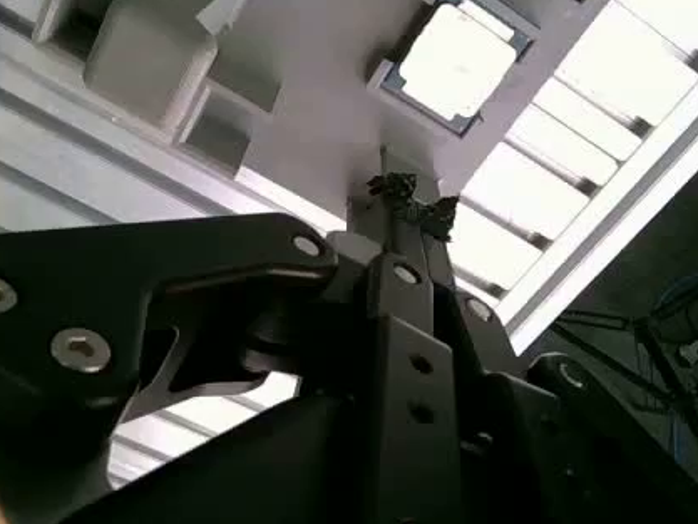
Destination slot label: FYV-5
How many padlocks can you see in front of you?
none
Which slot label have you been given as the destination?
FYV-5
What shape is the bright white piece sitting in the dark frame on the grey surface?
roughly square
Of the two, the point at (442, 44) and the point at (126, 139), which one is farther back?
the point at (126, 139)
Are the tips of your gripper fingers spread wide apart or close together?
close together
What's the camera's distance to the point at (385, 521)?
approximately 0.065 m
